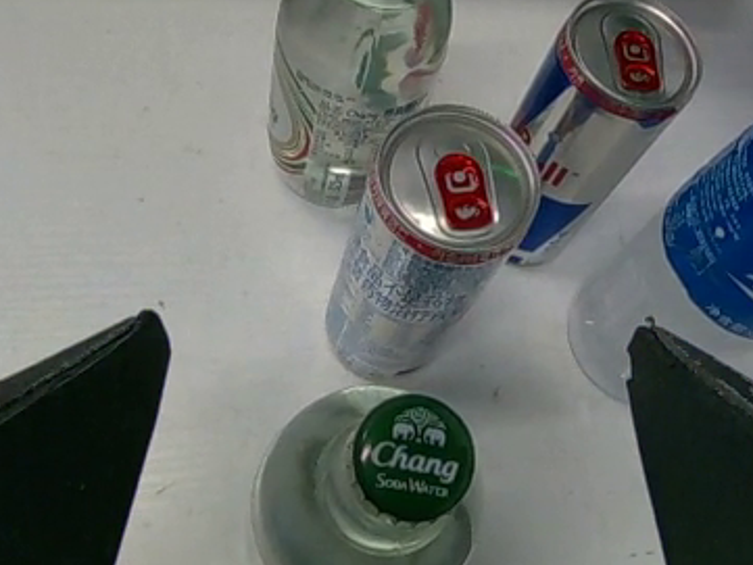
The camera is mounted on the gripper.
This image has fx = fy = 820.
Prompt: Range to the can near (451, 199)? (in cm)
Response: Around 24.4 cm

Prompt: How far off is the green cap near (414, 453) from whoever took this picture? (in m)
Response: Around 0.171 m

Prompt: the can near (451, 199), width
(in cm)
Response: Around 4.7 cm

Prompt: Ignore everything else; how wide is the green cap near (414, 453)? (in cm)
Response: Around 2.6 cm

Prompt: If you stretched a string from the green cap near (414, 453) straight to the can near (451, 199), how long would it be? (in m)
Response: Around 0.093 m

